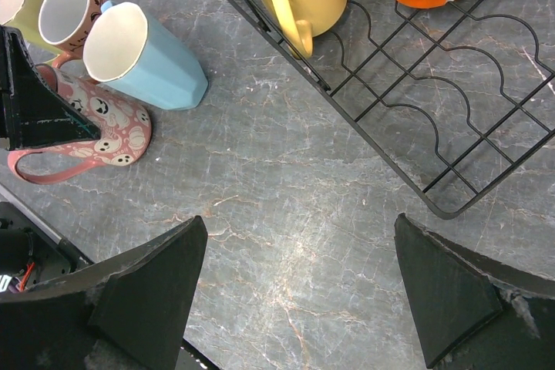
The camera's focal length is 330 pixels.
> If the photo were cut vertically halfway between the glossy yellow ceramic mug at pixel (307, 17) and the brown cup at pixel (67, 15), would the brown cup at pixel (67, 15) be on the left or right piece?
Left.
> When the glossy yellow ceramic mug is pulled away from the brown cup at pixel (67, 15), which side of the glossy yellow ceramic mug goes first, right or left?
Right.
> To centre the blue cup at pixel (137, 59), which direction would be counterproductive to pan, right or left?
Right.
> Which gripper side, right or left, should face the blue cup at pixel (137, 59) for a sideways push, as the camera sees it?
Left.
